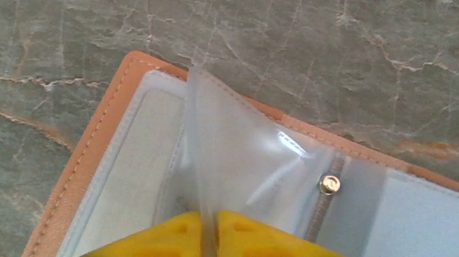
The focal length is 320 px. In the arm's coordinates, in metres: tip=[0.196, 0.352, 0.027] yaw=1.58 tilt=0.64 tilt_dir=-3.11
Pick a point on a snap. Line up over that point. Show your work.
Snap: at (327, 185)
Where the gripper would land: (213, 220)
Offset right in the image ≈ 0.037 m
Offset up in the image ≈ 0.012 m
Image right, in the arm's axes = (cos(yaw), sin(yaw)) = (cos(1.58), sin(1.58)) = (-0.009, 1.000)
Image up, in the arm's axes = (-sin(yaw), cos(yaw)) = (-1.000, -0.009)
Move = offset right · image right + offset up · image up = 0.037 · (-0.009, 1.000) + 0.012 · (-1.000, -0.009) = (-0.012, 0.037) m
New position = tip + move = (0.196, 0.352) + (-0.012, 0.037) = (0.184, 0.389) m
Length of the move = √((-0.012)² + 0.037²) = 0.039 m
Lined up already (within 0.02 m)? 0.039 ≥ 0.02, so no
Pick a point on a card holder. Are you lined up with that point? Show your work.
Card holder: at (89, 150)
Where the gripper would land: (213, 220)
Offset right in the image ≈ -0.042 m
Offset up in the image ≈ 0.023 m
Image right, in the arm's axes = (cos(yaw), sin(yaw)) = (cos(1.58), sin(1.58)) = (-0.009, 1.000)
Image up, in the arm's axes = (-sin(yaw), cos(yaw)) = (-1.000, -0.009)
Move = offset right · image right + offset up · image up = -0.042 · (-0.009, 1.000) + 0.023 · (-1.000, -0.009) = (-0.023, -0.042) m
New position = tip + move = (0.196, 0.352) + (-0.023, -0.042) = (0.173, 0.310) m
Length of the move = √((-0.023)² + (-0.042)²) = 0.048 m
Lined up (within 0.02 m)? 0.048 ≥ 0.02, so no
